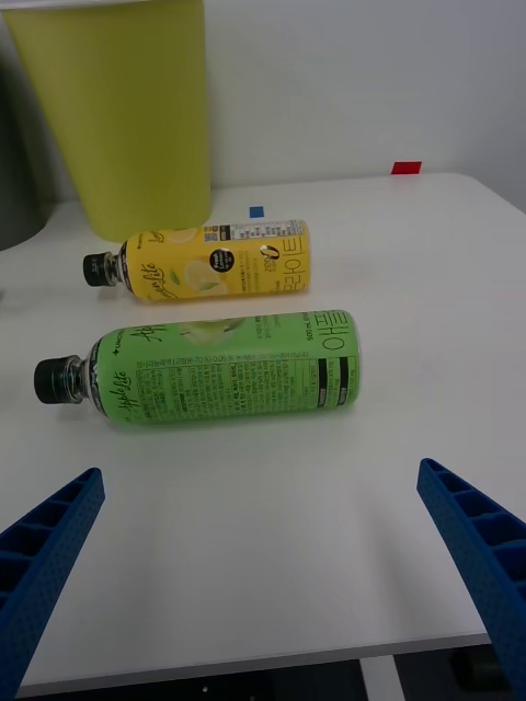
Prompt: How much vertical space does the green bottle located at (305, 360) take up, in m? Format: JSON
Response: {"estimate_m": 0.064}

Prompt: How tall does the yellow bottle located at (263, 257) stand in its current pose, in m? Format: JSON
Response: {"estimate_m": 0.064}

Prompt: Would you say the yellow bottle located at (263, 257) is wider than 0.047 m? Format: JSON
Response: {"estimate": true}

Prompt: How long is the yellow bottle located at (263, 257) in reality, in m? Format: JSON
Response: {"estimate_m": 0.204}

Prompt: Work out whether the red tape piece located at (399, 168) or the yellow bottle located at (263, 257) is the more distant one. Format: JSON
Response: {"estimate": "red tape piece"}

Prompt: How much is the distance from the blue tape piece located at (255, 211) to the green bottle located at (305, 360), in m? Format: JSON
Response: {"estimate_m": 0.373}

